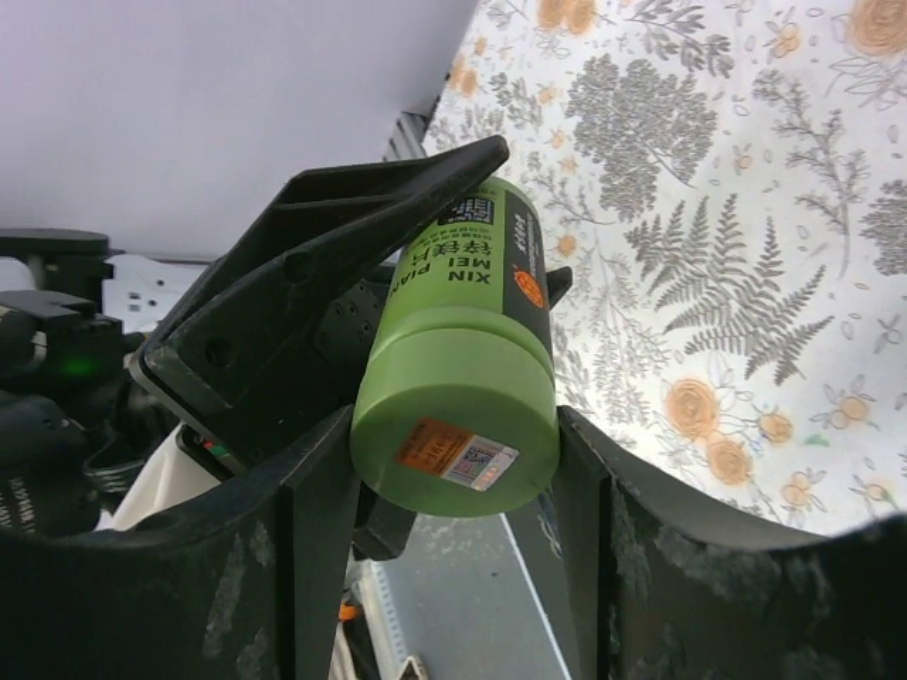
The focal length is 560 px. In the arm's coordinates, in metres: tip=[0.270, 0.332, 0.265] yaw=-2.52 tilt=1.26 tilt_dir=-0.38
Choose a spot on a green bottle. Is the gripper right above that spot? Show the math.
Green bottle: pixel (455, 418)
Spot straight below the gripper: (885, 396)
Gap right in the image: about 0.025 m, ignoring height (the point only appears left of the landing spot because of the viewpoint)
Gap up in the image: about 0.002 m
Image right, in the arm's axes = (cos(yaw), sin(yaw)) = (cos(-2.52), sin(-2.52)) = (-0.813, -0.582)
Image up, in the arm's axes = (-sin(yaw), cos(yaw)) = (0.582, -0.813)
Move = gap right * image right + gap up * image up = 0.025 * (-0.813, -0.582) + 0.002 * (0.582, -0.813) = (-0.019, -0.016) m
New position = tip + move = (0.270, 0.332) + (-0.019, -0.016) = (0.251, 0.316) m
Length of the move = sqrt((-0.019)^2 + (-0.016)^2) = 0.025 m
Lined up (within 0.02 m)? 0.025 >= 0.02, so no
